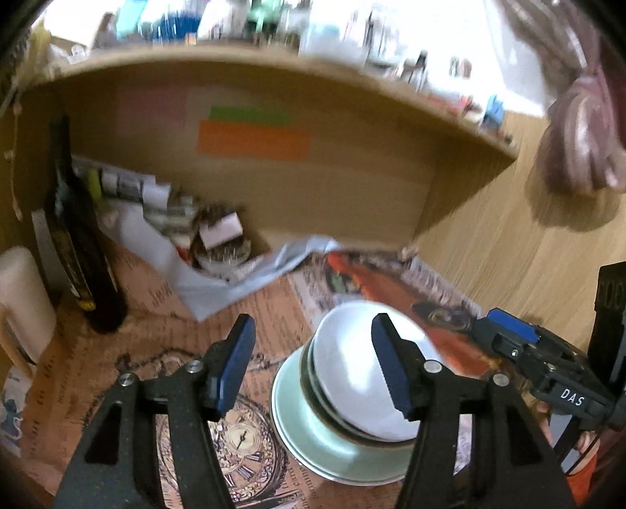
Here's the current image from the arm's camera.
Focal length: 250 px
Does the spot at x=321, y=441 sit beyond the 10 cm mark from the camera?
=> yes
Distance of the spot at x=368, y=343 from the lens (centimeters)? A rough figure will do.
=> That's 24 cm.
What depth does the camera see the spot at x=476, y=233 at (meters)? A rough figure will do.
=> Looks like 0.41 m.
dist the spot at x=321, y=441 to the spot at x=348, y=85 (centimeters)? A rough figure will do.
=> About 37 cm apart.
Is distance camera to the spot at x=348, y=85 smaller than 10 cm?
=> no
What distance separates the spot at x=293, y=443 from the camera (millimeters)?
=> Around 167 mm.
